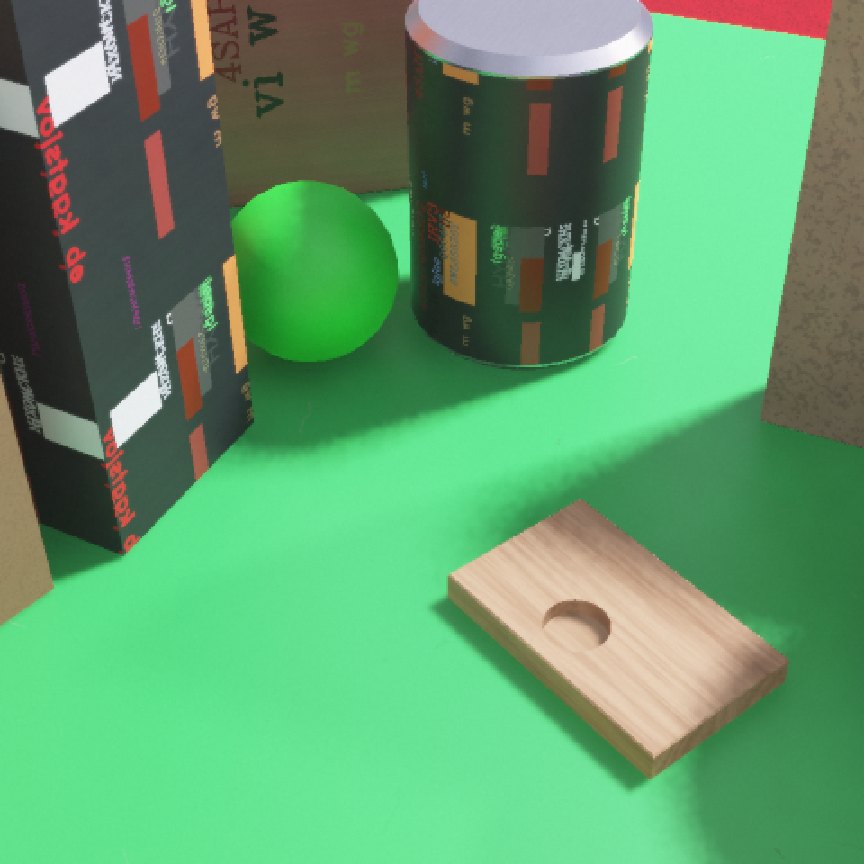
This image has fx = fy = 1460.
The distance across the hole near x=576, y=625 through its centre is 1.8cm.
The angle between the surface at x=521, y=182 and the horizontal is 90°.
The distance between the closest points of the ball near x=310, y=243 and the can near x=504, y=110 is 0.6cm.
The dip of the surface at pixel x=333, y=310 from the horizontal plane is 83°.
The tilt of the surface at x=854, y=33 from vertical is 0°.
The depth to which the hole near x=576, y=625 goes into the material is 0.5cm.
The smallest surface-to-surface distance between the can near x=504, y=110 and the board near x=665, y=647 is 6.8cm.
